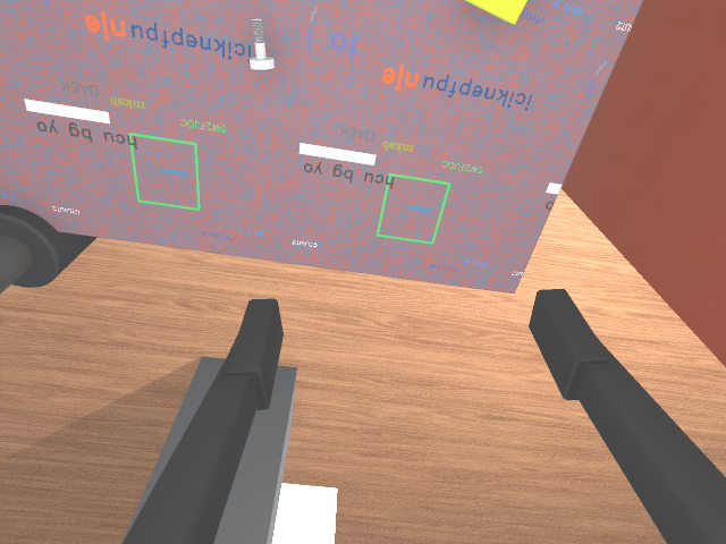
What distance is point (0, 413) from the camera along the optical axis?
1872 millimetres

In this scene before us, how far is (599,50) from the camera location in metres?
0.361

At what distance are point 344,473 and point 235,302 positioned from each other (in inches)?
42.95

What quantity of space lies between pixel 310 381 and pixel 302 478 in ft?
2.261

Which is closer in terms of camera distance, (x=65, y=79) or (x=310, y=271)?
(x=65, y=79)

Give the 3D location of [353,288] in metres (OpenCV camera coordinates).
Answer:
(-0.033, 0.056, 1.495)

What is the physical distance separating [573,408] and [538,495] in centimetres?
66.6

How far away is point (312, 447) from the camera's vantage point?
1.992 metres

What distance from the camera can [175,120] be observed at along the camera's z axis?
395mm

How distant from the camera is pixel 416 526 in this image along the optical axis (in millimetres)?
2381

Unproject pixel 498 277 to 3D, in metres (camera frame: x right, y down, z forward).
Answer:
(0.150, 0.006, 0.487)

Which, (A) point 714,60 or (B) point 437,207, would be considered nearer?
(B) point 437,207

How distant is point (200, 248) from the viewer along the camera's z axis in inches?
18.47

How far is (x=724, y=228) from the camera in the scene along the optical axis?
0.493m

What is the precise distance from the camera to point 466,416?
1867 millimetres

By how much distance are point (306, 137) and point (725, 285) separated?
475 mm

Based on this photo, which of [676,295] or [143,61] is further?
[676,295]

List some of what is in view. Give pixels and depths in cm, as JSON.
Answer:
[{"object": "bolt", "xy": [260, 49], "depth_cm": 35.0}]
